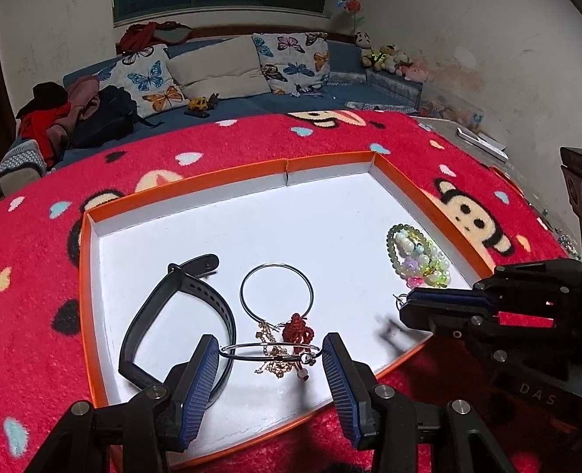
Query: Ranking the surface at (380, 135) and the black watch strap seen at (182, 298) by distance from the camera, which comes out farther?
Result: surface at (380, 135)
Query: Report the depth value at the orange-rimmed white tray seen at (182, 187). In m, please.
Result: 0.210
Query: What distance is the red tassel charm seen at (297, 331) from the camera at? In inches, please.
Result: 6.3
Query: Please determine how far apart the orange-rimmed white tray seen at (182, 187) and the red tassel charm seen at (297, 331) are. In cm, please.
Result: 14.7
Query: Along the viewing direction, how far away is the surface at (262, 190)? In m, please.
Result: 0.252
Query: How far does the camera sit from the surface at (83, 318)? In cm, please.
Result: 11.3
